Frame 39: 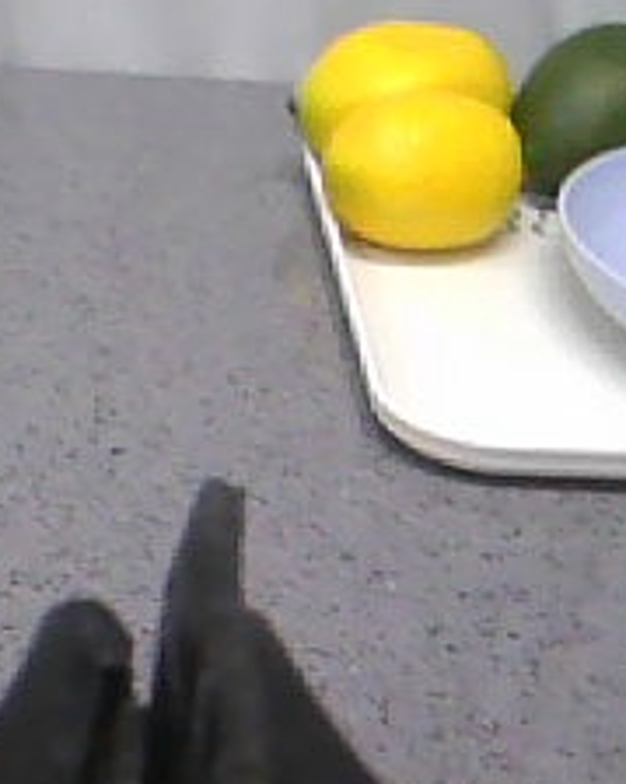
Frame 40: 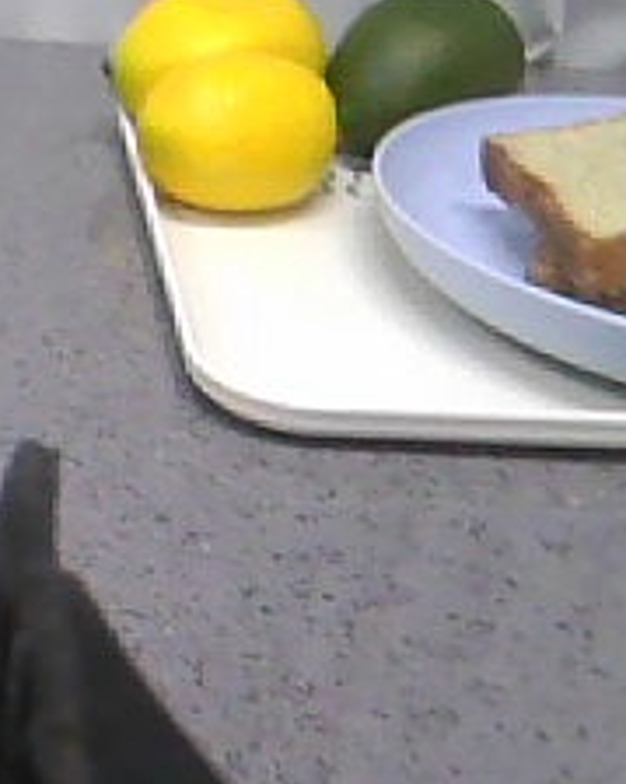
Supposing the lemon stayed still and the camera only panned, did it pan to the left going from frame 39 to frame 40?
no
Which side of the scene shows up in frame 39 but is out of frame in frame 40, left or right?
left
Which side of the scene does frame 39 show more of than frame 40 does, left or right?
left
